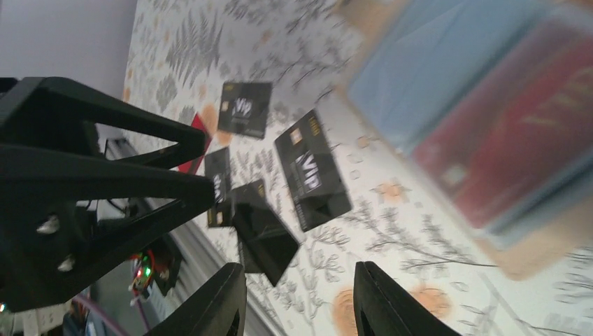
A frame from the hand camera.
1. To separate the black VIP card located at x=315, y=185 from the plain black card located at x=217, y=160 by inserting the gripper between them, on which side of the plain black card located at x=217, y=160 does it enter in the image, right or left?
right
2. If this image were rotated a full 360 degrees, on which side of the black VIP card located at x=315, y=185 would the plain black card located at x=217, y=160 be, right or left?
left
